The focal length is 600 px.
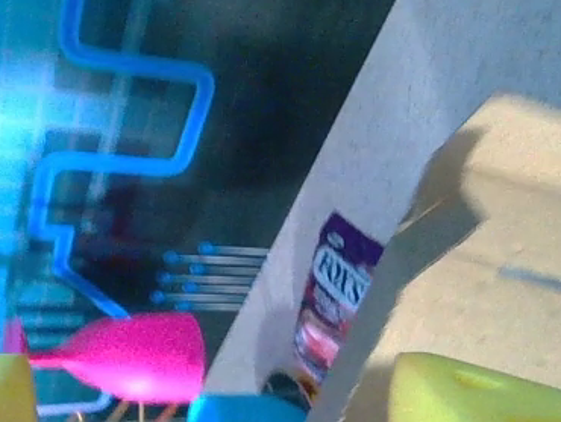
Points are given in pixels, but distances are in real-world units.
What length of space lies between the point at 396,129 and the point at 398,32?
8.9cm

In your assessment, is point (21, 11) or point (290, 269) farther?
point (290, 269)

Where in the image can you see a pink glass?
(123, 352)

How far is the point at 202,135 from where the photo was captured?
59.5 cm

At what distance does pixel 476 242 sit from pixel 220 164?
0.394 metres

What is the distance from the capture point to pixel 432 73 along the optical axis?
507 mm

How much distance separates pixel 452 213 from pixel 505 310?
5.8 cm

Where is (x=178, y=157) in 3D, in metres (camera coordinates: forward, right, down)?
(0.605, -0.106, -0.056)

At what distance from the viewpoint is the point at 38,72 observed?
488mm

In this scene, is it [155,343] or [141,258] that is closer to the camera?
[155,343]

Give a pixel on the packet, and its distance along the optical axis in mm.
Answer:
(340,289), 559 mm

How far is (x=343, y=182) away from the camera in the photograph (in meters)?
0.616

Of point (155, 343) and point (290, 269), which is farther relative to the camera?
point (290, 269)

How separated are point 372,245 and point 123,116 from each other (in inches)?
10.30

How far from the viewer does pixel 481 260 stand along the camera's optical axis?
274 mm

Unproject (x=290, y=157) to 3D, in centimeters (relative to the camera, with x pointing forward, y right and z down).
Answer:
(65.2, 0.9, -5.9)

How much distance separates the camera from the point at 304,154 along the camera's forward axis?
2.147ft

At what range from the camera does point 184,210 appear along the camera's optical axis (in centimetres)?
66.1

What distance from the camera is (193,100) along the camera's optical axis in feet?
1.841
